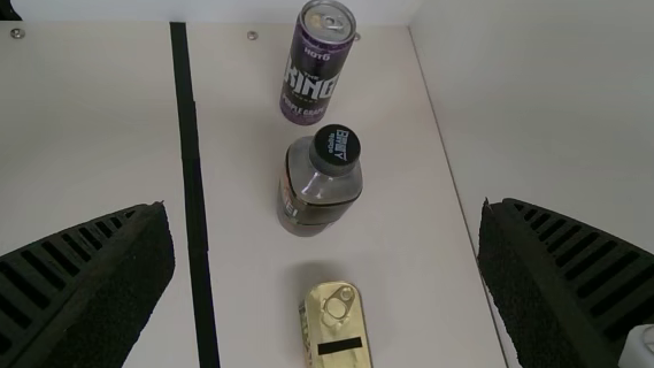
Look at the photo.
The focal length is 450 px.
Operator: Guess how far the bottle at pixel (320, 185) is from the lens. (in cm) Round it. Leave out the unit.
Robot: 38
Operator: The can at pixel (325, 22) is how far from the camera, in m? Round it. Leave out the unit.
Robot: 0.42
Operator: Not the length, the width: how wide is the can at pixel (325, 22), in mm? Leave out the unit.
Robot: 54
